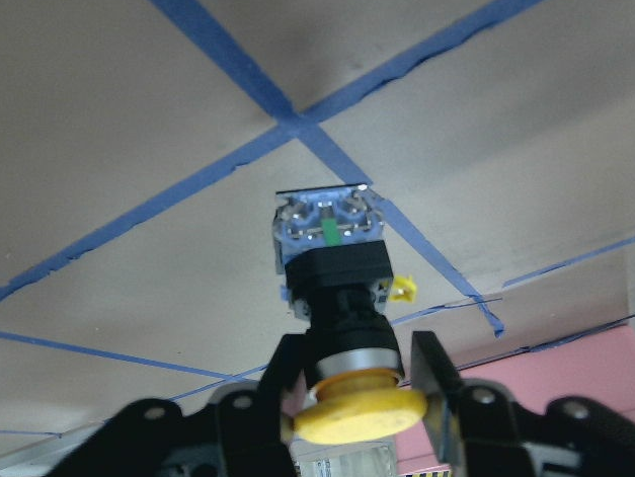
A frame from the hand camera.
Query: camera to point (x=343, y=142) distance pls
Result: That's 18.6 cm.
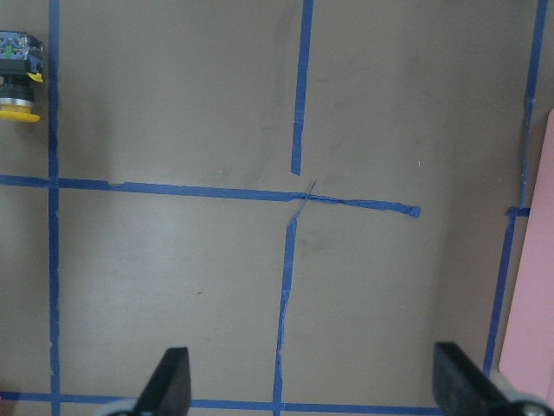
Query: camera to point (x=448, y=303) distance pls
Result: That's 44.2 cm.
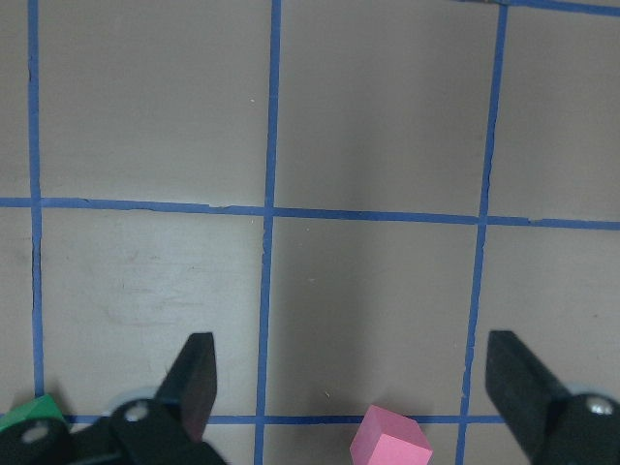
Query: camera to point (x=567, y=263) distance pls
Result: That's 52.4 cm.
